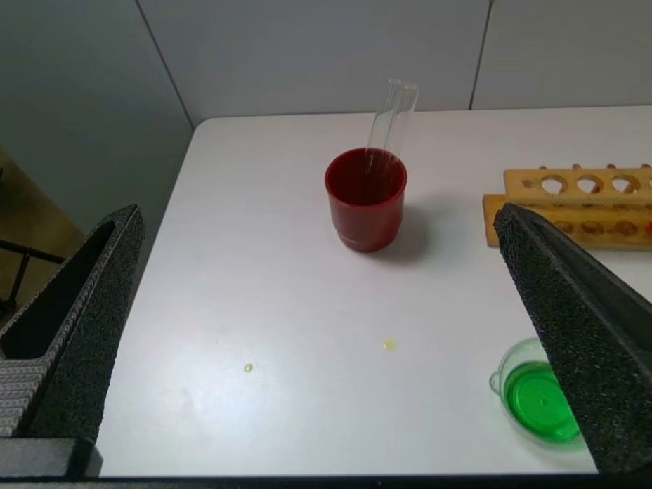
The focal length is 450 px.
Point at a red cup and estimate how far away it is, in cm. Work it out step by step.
Position in the image: (364, 192)
Opposite edges: (356, 250), (369, 149)
Span in pixels = √((369 − 356)² + (250 − 149)²) = 102 px
Actual span ≈ 11.0 cm
Depth = focal length × actual span / span in pixels = 450 × 11.0 / 102 = 48.5 cm
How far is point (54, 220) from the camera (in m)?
1.79
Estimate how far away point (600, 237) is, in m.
0.46
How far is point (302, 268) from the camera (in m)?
0.52
